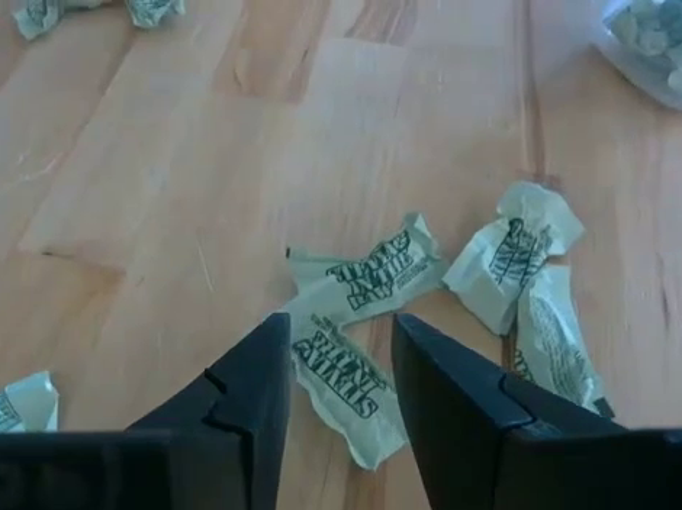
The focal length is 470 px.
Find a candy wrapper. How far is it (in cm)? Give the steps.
Pixel: (536, 229)
Edge pixels: (481, 229), (536, 271)
Size in pixels = √((536 − 481)² + (271 − 229)²) = 69 px
True size ≈ 2.3 cm
Distance from the camera = focal length × true size / size in pixels = 470 × 2.3 / 69 = 15.7 cm
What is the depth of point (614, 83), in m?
0.215
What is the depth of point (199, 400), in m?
0.065
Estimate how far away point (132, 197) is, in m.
0.182
